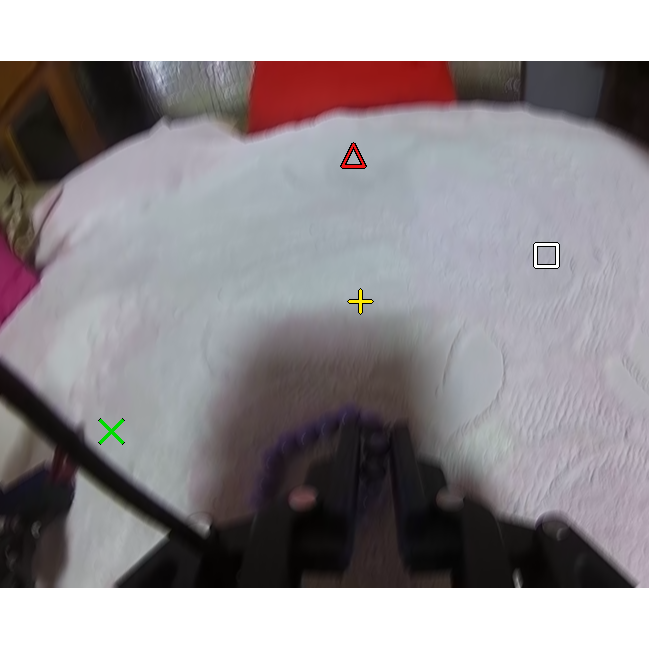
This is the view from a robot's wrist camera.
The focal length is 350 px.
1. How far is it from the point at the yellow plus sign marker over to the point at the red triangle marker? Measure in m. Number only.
0.210
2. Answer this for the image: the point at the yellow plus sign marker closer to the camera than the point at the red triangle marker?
yes
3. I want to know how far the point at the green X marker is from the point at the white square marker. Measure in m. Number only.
0.277
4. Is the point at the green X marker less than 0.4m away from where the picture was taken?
yes
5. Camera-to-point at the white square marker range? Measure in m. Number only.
0.170
